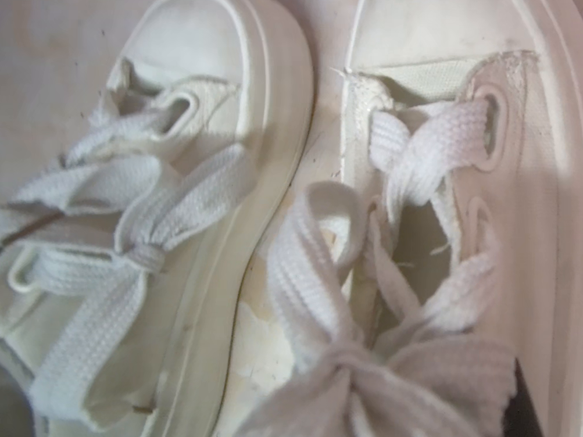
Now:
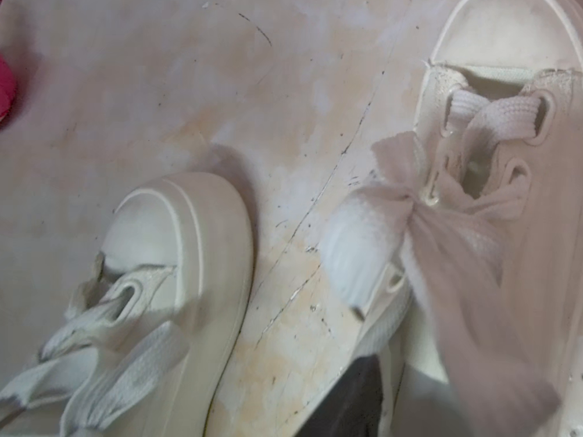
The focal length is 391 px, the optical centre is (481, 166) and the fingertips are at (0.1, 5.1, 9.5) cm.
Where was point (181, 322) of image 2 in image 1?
[248, 149]
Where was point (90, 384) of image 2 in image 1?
[150, 197]
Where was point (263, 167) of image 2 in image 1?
[325, 3]
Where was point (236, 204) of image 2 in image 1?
[299, 36]
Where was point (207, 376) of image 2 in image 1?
[254, 226]
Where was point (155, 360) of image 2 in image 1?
[228, 182]
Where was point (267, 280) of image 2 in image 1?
[329, 131]
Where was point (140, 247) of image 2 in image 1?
[195, 55]
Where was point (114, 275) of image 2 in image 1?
[148, 89]
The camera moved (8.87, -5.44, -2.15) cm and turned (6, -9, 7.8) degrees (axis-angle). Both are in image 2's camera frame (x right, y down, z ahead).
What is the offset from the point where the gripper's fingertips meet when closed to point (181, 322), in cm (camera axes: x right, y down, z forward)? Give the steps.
Match in image 1: (248, 149)
Lens distortion: small
With the camera's turn undone = (248, 149) rotated by (-6, 9, -7.8) degrees = (326, 215)
Shift in x = 326 - 181 = 145 px
Pixels from centre = 326 - 481 = -155 px
Depth = (focal length × move right - pixels from centre × move ahead) / shift = (391 × 8.87 - (-155) × (-2.15)) / 145 = (3468.17 - 333.25) / 145 = 3134.92 / 145 = 21.6 cm
Right of the camera ≈ -16.7 cm
Down from the camera ≈ 8.1 cm
From the fingertips = (right, down, depth) - fingertips = (-16.7, 8.1, 21.6) - (0.1, 5.1, 9.5) = (-16.8, 3.0, 12.1) cm
Between the fingers? no
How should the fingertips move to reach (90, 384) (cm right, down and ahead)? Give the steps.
Match in image 1: (150, 197)
Lens distortion: small
With the camera's turn undone = (150, 197) rotated by (-6, 9, -7.8) degrees = (248, 270)
Shift in x = 248 - 90 = 158 px
Pixels from centre = 248 - 481 = -233 px
Depth = (focal length × move right - pixels from centre × move ahead) / shift = (391 × 8.87 - (-233) × (-2.15)) / 158 = (3468.17 - 500.95) / 158 = 2967.22 / 158 = 18.8 cm
Right of the camera ≈ -18.9 cm
Down from the camera ≈ 9.8 cm
From the fingertips = (right, down, depth) - fingertips = (-18.9, 9.8, 18.8) - (0.1, 5.1, 9.5) = (-19.0, 4.7, 9.3) cm
Between the fingers? no
